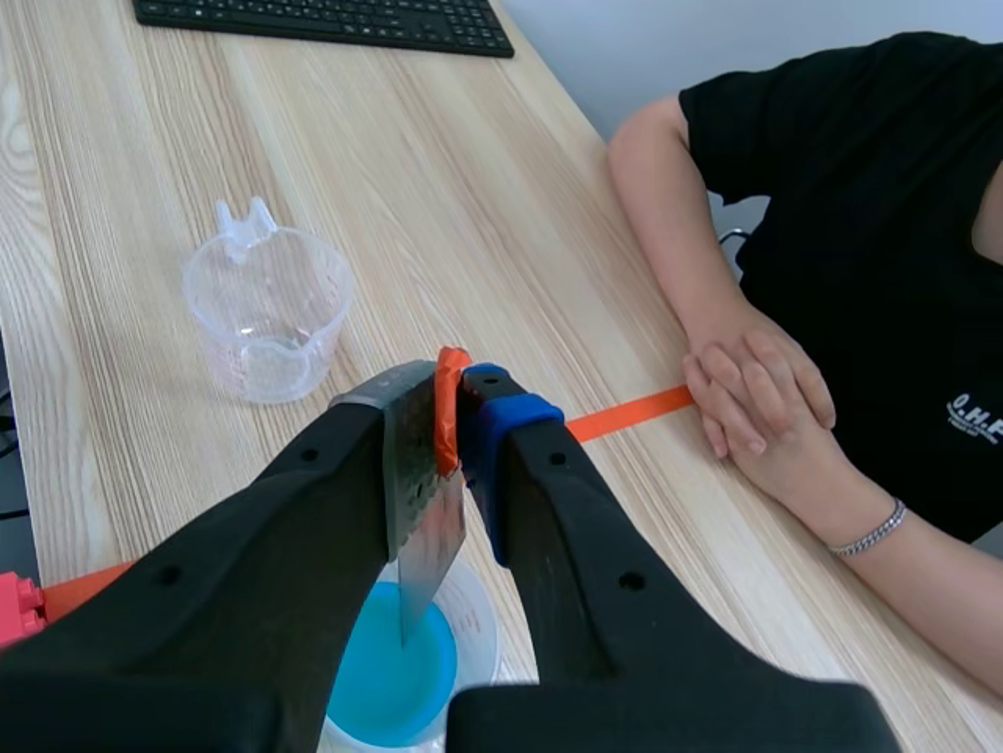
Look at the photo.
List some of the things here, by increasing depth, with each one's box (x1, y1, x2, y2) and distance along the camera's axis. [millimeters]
red plastic object: [44, 563, 130, 623]; 311 mm
clear plastic measuring cup: [324, 557, 500, 753]; 314 mm
cup with blue liquid: [324, 558, 498, 751]; 327 mm
clear plastic measuring cup: [182, 198, 354, 403]; 433 mm
silver chain bracelet: [829, 499, 907, 557]; 463 mm

